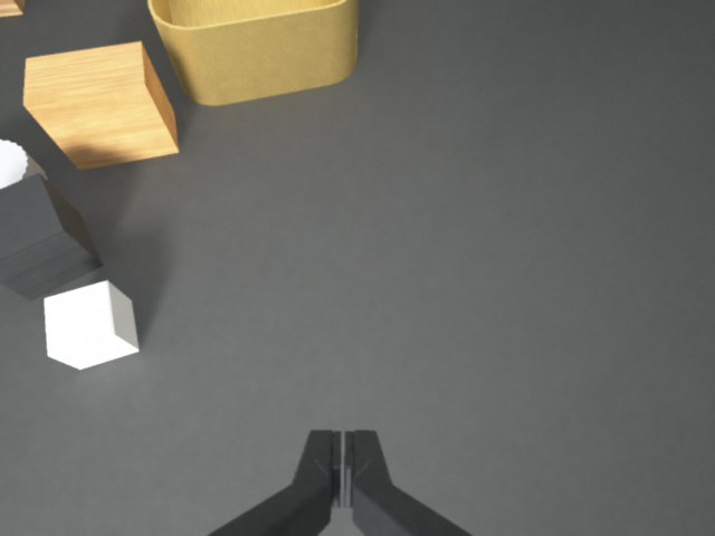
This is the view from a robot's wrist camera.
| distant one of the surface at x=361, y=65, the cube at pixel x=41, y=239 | surface at x=361, y=65 |
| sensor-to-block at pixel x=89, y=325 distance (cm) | 20.6 |
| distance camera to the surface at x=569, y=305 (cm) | 24.7 |
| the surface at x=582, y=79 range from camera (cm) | 32.0 |
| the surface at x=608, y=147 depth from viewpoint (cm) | 29.5 |
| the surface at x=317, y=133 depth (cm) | 29.3 |
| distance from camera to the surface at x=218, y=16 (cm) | 33.4 |
